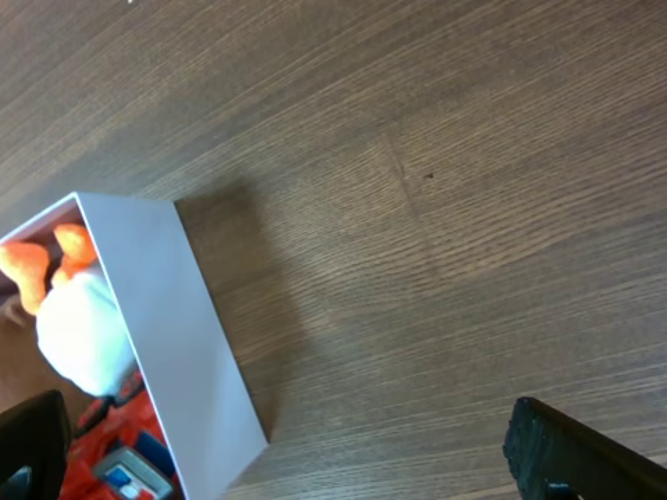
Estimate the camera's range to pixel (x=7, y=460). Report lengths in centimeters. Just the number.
7.0
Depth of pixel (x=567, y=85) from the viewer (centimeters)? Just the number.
25.7
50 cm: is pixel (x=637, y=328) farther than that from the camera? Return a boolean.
False
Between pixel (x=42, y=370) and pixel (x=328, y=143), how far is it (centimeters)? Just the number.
24.6
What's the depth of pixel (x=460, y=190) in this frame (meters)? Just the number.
0.274
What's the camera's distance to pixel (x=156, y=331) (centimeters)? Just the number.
25.7
